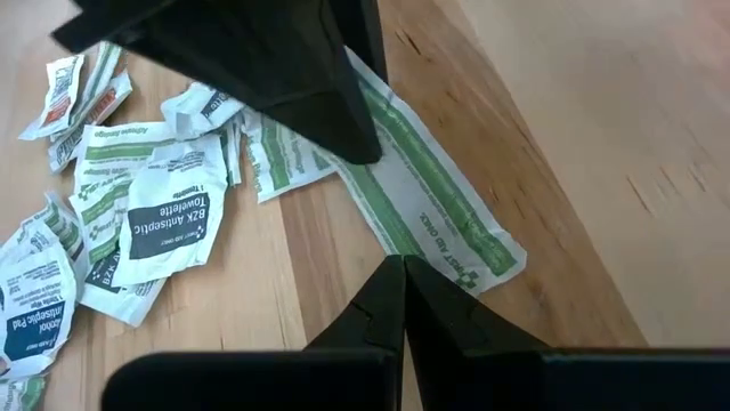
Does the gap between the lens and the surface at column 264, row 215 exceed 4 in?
yes

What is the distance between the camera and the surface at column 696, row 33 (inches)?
4

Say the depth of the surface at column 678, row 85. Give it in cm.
10

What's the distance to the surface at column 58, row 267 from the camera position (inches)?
6

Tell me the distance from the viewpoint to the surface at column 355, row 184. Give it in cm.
13

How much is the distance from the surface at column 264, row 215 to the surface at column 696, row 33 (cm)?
15

